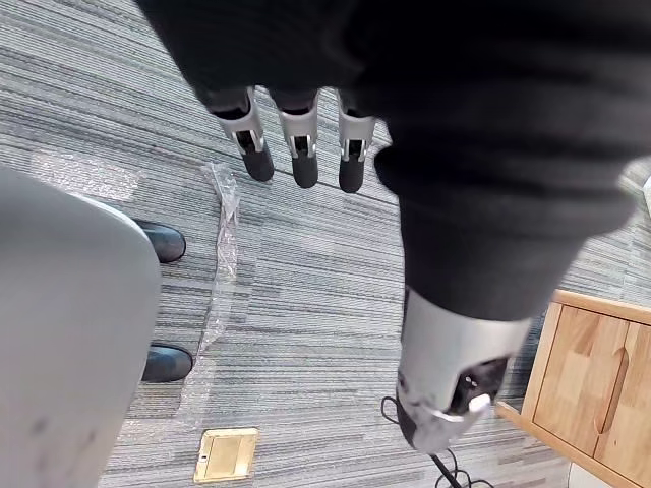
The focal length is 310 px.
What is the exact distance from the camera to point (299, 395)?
679 millimetres

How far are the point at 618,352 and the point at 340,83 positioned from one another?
958mm

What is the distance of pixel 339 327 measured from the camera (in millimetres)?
703

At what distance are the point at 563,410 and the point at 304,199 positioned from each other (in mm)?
850

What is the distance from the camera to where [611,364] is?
2.343ft

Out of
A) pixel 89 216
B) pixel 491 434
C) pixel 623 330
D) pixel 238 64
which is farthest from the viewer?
pixel 491 434

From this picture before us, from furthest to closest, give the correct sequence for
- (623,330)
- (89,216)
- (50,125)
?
1. (623,330)
2. (50,125)
3. (89,216)

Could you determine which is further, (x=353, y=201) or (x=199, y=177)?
(x=353, y=201)

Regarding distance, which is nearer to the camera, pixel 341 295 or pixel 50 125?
pixel 50 125

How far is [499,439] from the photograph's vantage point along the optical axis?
1.041m

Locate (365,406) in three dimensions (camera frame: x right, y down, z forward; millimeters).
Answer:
(79, 378, 762)

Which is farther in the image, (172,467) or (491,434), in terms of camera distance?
(491,434)

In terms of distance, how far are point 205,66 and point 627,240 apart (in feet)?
5.256

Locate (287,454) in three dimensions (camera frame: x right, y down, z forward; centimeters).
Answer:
(-10.3, 44.8, 68.4)

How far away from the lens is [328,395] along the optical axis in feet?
2.335

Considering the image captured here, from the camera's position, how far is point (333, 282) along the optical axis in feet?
2.250

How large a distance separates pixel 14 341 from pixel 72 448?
0.262 ft

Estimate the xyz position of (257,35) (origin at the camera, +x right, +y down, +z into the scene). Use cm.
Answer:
(-1.4, -4.0, 5.7)

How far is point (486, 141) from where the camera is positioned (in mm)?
45

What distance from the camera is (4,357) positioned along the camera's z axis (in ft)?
0.408

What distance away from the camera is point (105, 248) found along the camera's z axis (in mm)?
176

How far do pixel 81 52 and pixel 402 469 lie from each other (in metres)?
1.146

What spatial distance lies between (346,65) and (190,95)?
617mm
